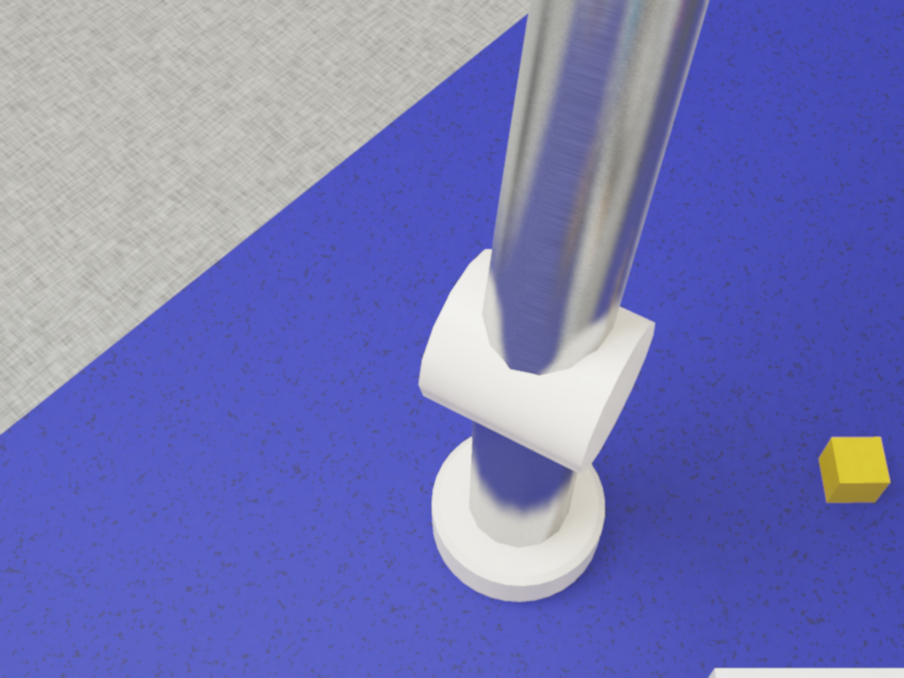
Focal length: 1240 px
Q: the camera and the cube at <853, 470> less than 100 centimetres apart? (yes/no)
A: Yes.
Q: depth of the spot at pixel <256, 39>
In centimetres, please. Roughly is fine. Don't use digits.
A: Two hundred twenty centimetres.
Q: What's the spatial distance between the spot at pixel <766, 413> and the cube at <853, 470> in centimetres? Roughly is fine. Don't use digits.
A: Seven centimetres.
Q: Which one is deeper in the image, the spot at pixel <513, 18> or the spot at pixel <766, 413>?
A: The spot at pixel <513, 18>.
